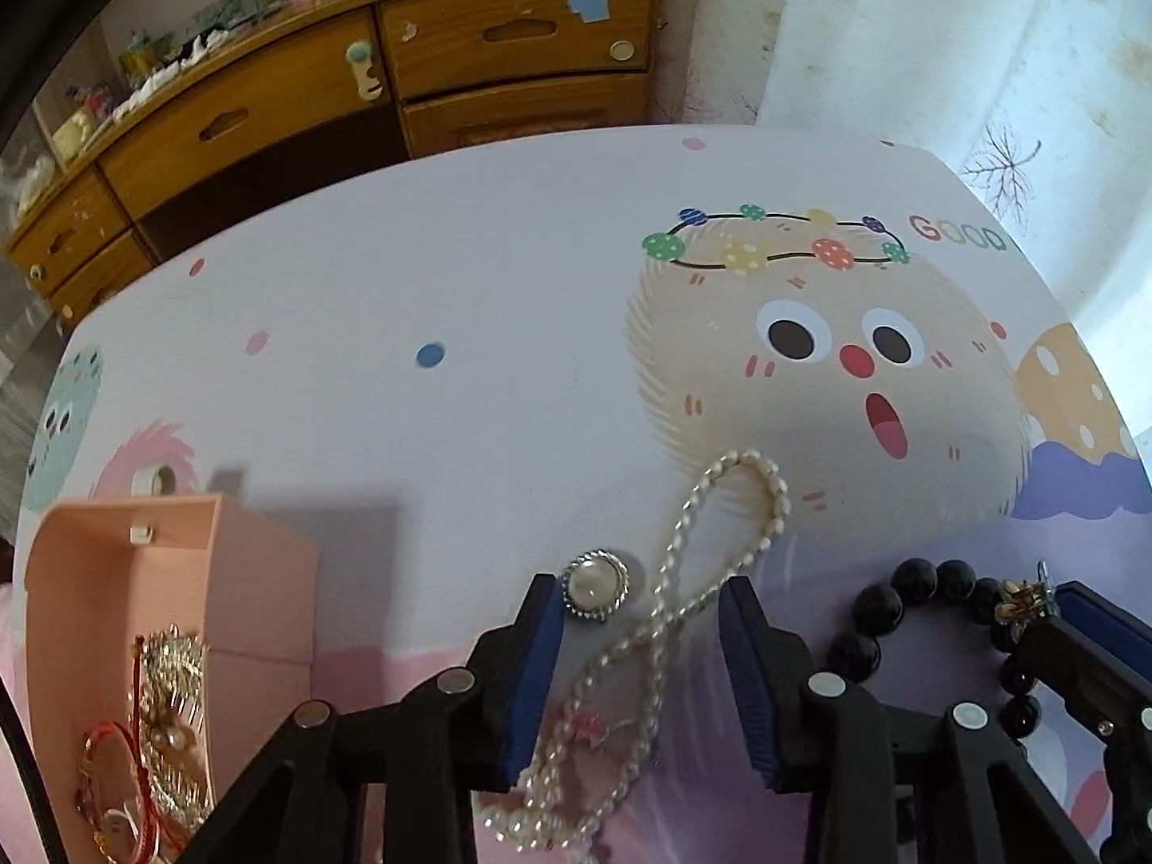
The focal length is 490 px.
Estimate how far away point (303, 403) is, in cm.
14.8
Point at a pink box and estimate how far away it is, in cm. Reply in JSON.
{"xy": [238, 565], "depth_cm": 8.7}
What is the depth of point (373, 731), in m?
0.067
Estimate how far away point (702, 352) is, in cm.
16.3
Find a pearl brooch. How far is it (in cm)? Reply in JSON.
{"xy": [595, 583], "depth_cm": 13.0}
